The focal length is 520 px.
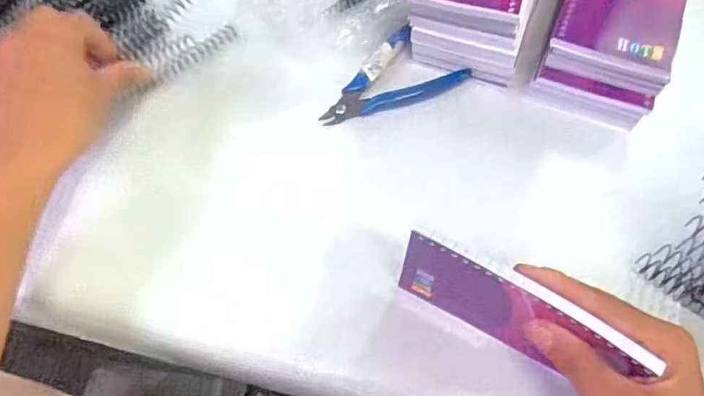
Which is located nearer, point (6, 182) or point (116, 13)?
point (6, 182)

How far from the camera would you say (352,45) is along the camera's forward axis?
0.422 meters

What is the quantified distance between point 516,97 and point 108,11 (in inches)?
13.63

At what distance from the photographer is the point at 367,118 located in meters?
0.396

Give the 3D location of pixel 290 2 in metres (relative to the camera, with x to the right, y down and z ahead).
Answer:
(-0.051, -0.162, 0.437)

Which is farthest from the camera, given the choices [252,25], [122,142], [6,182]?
[252,25]

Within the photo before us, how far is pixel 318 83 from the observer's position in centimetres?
41.0

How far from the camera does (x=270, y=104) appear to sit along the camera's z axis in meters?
0.403

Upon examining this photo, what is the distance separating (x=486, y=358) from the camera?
1.041ft

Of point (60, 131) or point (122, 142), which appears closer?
point (60, 131)

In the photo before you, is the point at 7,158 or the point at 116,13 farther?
the point at 116,13

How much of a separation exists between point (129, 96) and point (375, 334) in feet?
0.858

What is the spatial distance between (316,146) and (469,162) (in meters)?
0.114

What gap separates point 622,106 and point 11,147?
1.296ft

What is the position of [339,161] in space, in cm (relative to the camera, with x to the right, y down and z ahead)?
(-1.0, -2.7, 38.5)

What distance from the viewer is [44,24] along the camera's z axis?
0.323 metres

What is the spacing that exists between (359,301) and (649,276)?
0.604ft

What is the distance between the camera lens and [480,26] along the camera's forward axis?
38.3cm

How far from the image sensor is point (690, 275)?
0.309 m

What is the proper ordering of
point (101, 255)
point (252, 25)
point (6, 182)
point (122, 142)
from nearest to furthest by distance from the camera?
point (6, 182), point (101, 255), point (122, 142), point (252, 25)

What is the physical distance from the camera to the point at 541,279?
0.847ft

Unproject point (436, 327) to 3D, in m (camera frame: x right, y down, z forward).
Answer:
(0.052, 0.081, 0.327)

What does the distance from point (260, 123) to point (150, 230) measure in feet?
0.365
